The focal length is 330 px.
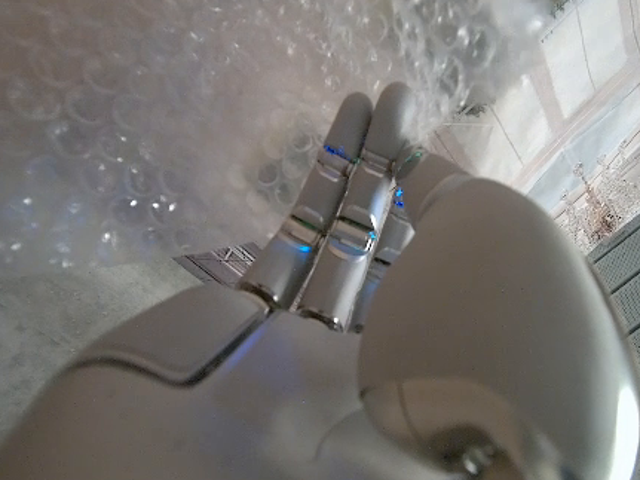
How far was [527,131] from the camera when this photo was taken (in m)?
0.563

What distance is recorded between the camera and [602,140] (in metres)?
0.581

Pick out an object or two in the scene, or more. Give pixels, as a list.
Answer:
- bubble wrap [97, 128]

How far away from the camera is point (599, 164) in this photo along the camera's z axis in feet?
1.952

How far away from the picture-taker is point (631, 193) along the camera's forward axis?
62.3 cm

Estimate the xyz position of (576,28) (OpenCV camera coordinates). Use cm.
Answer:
(43.9, -33.6, 50.8)

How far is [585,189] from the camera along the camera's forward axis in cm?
60.7

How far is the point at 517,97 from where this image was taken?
0.541 m

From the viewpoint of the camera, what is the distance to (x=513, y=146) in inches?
22.47

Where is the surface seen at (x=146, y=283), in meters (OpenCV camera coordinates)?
(-0.330, 0.081, 0.724)

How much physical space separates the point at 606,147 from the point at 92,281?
99.8cm

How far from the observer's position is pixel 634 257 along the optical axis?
1.225 metres

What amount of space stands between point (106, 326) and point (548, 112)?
0.853 metres

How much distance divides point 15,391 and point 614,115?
1057 millimetres
